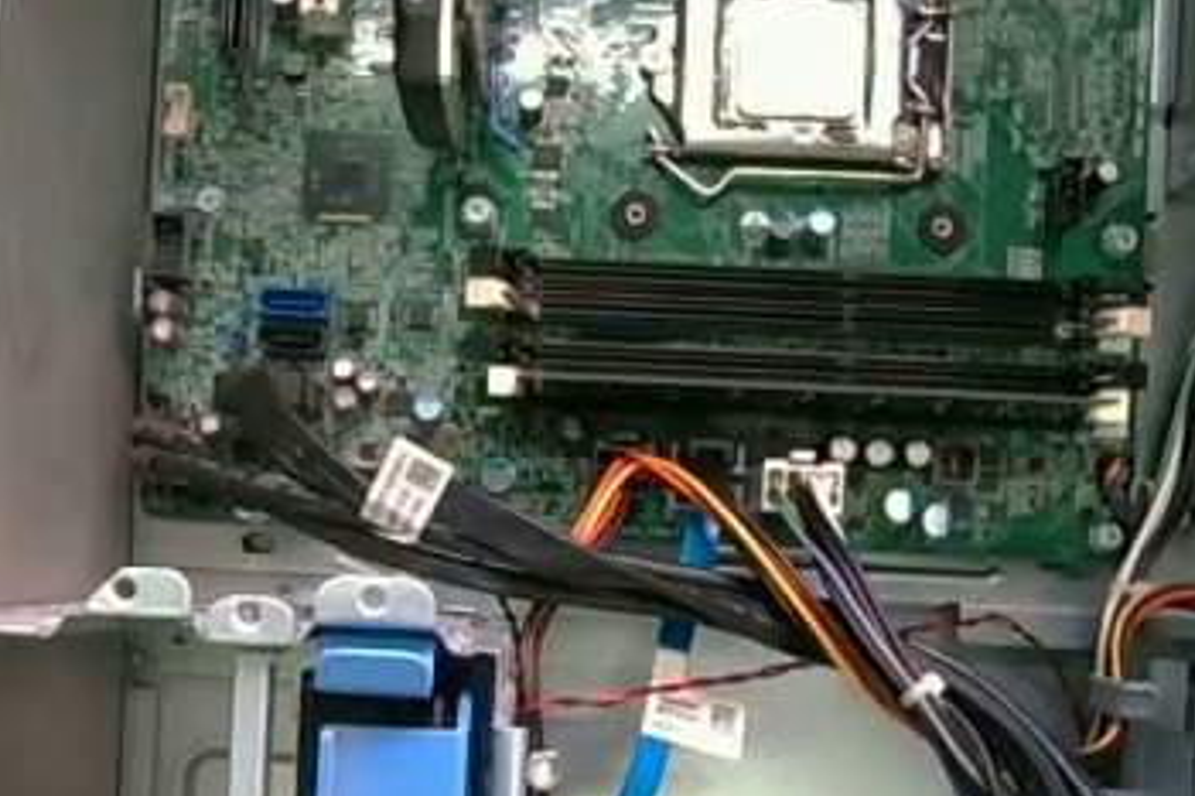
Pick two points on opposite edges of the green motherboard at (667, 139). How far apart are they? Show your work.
Physical span ~ 24.1 cm
Endpoints: (161, 119), (1143, 158)
Span in pixels = sqrt((1143 - 161)**2 + (158 - 119)**2) = 983 px
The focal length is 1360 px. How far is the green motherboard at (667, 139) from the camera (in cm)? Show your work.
Depth = focal length * physical span / span in pixels = 1360 * 24.1 / 983 = 33.3 cm
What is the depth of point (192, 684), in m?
0.35
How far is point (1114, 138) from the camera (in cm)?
32.8
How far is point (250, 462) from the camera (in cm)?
31.3
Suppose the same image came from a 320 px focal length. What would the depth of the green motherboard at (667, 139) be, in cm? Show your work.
Depth = focal length * physical span / span in pixels = 320 * 24.1 / 983 = 7.8 cm
